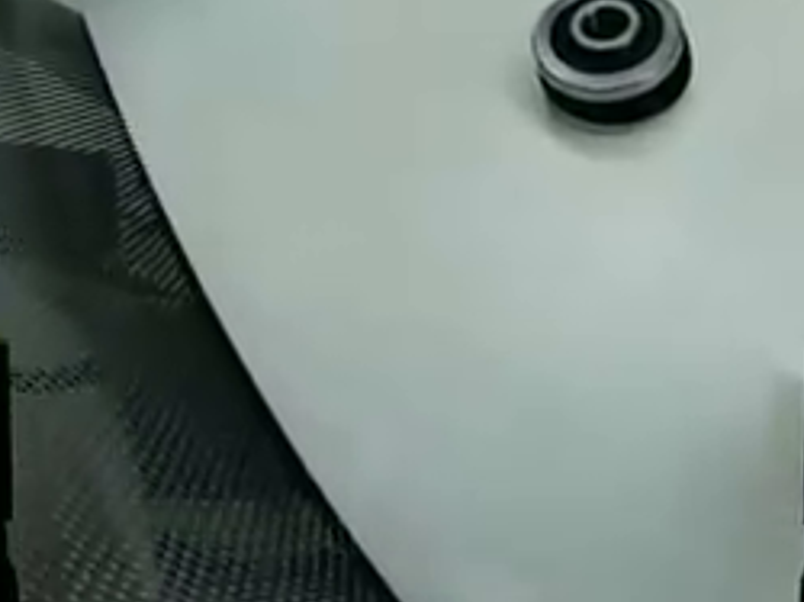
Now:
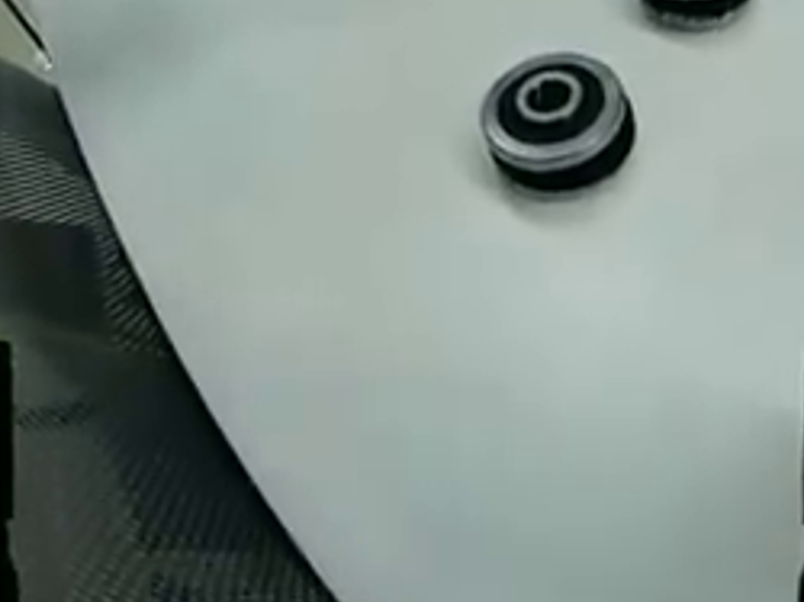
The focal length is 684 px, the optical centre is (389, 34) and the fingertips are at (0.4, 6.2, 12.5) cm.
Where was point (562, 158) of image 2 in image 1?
[618, 89]
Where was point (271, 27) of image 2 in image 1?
out of view
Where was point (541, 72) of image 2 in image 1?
out of view
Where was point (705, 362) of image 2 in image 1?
[749, 317]
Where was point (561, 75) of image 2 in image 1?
[618, 3]
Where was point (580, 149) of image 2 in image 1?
[637, 81]
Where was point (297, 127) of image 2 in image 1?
[332, 53]
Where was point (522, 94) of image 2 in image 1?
[577, 20]
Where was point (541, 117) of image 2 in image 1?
[597, 45]
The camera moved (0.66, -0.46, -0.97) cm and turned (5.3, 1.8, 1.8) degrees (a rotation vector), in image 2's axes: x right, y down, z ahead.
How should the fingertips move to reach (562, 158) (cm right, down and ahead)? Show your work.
In image 1: (618, 89)
Lens distortion: small
With the camera's turn undone = (618, 89) rotated by (-5.3, -1.8, -1.8) degrees = (599, 146)
Shift in x = 599 - 562 = 37 px
Pixels from centre = 599 - 389 = 210 px
Depth = (focal length * move right - pixels from centre * move ahead) / shift = (684 * 0.66 - 210 * (-0.97)) / 37 = (451.44 - (-203.7)) / 37 = 655.14 / 37 = 17.7 cm
Right of the camera: about 4.6 cm
Down from the camera: about 3.3 cm
Offset = (right, down, depth) - fingertips = (4.6, 3.3, 17.7) - (0.4, 6.2, 12.5) = (4.2, -2.9, 5.2) cm
Is that point where the fingertips would close? no
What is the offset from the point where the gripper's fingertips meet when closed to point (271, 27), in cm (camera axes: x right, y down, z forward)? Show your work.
In image 1: out of view, so can't triangulate
Estimated depth: about 30.6 cm
Right of the camera = (x - centre x) * depth / focal length = (271 - 389) * 30.6 / 684 = -5.3 cm
Down from the camera = (y - centre y) * depth / focal length = (27 - 34) * 30.6 / 684 = -0.3 cm
Offset = (right, down, depth) - fingertips = (-5.3, -0.3, 30.6) - (0.4, 6.2, 12.5) = (-5.7, -6.5, 18.1) cm
Is that point where the fingertips would close? no
